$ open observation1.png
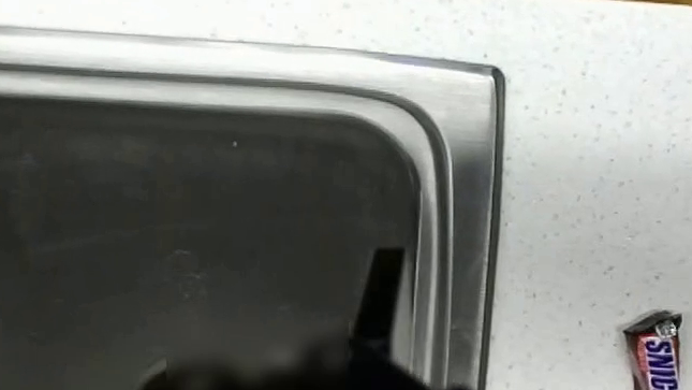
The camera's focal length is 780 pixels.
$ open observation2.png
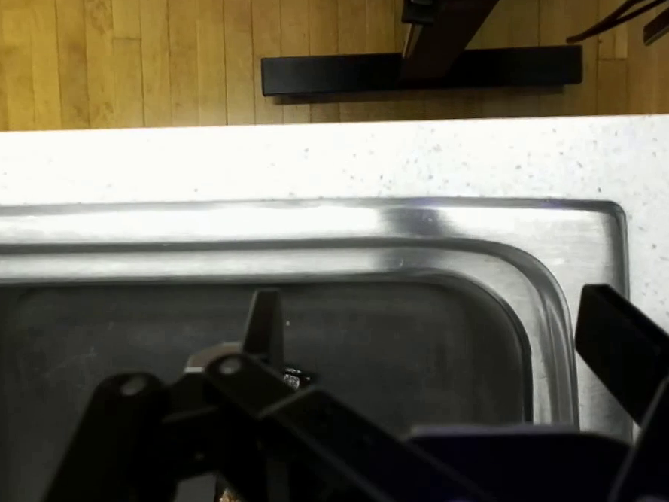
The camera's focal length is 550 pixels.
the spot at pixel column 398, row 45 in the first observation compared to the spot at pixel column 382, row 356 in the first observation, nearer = spot at pixel column 382, row 356 in the first observation
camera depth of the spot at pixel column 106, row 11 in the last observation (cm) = 110.5
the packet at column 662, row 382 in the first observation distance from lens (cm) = 47.2
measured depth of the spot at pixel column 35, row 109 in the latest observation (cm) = 112.1
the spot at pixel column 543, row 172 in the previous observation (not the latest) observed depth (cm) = 47.0
